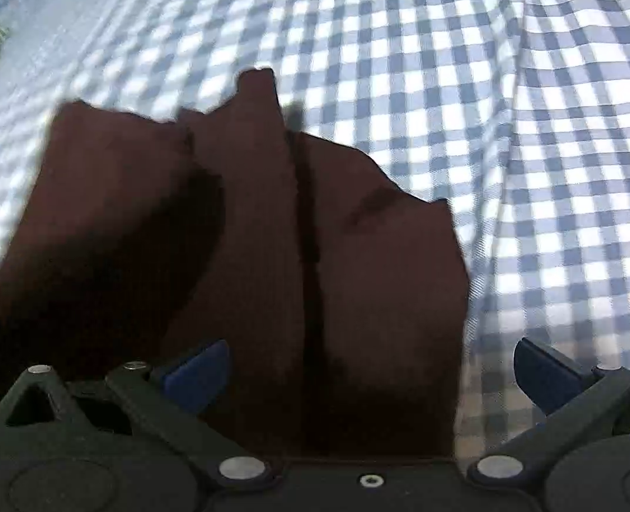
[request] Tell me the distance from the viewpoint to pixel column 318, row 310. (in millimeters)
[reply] 273
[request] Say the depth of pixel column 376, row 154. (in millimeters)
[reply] 333
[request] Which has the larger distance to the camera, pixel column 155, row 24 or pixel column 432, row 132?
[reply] pixel column 155, row 24
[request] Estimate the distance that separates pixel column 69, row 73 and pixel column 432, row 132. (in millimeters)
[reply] 563
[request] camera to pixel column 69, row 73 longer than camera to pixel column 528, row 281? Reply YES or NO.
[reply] YES
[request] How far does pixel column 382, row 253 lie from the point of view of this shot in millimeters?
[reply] 275
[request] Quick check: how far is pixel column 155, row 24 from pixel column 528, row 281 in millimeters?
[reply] 575
